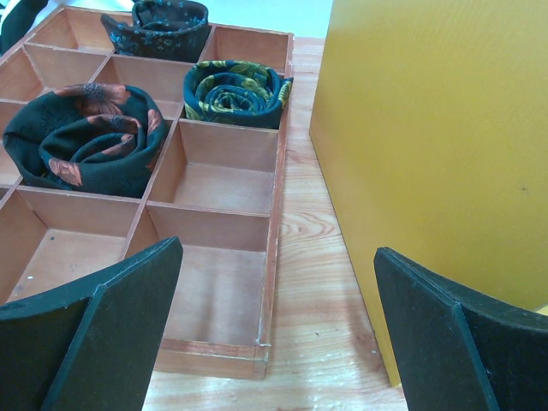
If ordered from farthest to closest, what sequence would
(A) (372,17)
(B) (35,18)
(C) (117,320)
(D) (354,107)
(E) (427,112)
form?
(B) (35,18) > (D) (354,107) > (A) (372,17) > (E) (427,112) > (C) (117,320)

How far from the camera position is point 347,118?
0.237 meters

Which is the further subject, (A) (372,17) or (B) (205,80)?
(B) (205,80)

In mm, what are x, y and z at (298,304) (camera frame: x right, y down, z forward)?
(13, 66, 232)

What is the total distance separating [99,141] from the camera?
24.5cm

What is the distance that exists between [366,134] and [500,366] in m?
0.163

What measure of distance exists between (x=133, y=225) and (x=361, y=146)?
6.04 inches

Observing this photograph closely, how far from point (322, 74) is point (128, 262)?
23.3 centimetres

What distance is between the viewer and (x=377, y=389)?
203mm

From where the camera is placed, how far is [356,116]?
0.222 meters

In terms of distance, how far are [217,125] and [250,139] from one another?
28 millimetres

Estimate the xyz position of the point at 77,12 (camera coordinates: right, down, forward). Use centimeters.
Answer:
(-22.3, -21.7, 36.5)

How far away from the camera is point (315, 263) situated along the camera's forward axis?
9.92 inches

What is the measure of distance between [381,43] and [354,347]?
0.184 meters

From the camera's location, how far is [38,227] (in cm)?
23.5

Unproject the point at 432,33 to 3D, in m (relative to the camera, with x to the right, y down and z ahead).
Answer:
(0.065, -0.074, 0.140)

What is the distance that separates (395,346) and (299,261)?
0.434 feet

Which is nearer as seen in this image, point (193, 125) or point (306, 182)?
point (193, 125)

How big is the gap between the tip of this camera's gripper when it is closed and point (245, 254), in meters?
0.104

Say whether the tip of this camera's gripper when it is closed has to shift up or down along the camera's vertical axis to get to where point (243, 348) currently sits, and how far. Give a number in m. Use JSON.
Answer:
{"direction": "down", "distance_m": 0.052}

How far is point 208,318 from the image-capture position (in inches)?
8.59

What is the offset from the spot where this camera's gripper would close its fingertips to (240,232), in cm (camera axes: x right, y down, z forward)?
(-2.6, -0.2, 8.4)

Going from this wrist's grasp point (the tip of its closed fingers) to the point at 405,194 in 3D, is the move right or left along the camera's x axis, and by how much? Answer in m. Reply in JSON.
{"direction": "right", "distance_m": 0.065}

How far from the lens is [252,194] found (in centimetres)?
28.4

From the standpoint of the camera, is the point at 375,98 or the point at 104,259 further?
the point at 104,259

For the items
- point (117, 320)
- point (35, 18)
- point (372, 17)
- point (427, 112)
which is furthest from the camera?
point (35, 18)

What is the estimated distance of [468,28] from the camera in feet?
0.395
